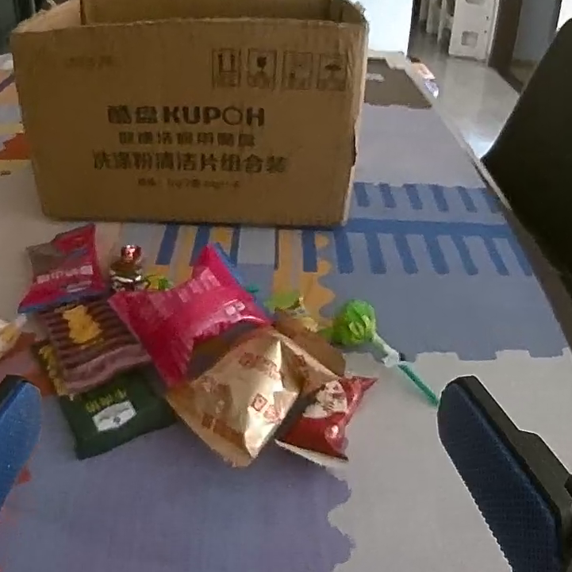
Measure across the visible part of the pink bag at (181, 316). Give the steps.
True size ~ 6.0 cm
Opposite edges: (142, 343), (236, 279)
Size in the image = sqrt((236 - 142)**2 + (343 - 279)**2) = 114 px
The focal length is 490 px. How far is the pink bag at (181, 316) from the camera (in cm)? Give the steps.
Depth = focal length * true size / size in the image = 490 * 6.0 / 114 = 25.8 cm
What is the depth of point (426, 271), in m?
0.317
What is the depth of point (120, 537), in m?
0.180
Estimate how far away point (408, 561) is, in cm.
16.7
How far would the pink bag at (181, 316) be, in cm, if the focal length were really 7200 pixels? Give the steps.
Depth = focal length * true size / size in the image = 7200 * 6.0 / 114 = 378.9 cm
